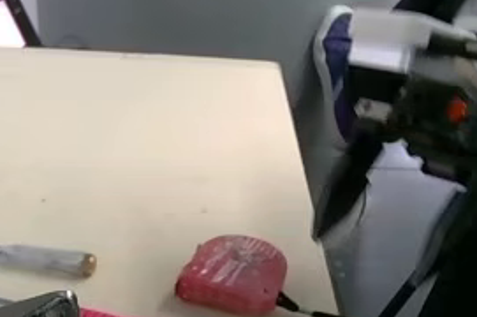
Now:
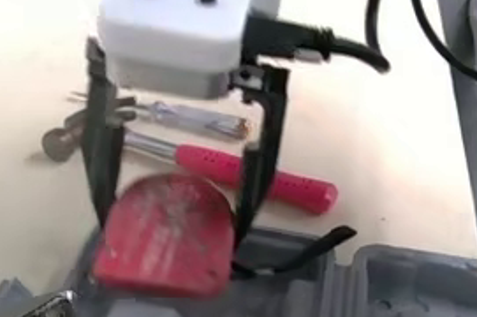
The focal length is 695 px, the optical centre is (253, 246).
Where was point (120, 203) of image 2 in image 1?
out of view
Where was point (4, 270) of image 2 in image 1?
out of view
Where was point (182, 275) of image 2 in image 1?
out of view
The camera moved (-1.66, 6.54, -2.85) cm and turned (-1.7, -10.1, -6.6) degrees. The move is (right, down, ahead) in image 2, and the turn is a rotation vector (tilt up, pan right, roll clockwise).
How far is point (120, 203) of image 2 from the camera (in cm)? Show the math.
Same point in image 1: out of view, so can't triangulate
Estimated depth: about 31.4 cm
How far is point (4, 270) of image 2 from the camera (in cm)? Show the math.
Same point in image 1: out of view, so can't triangulate
Estimated depth: about 30.8 cm
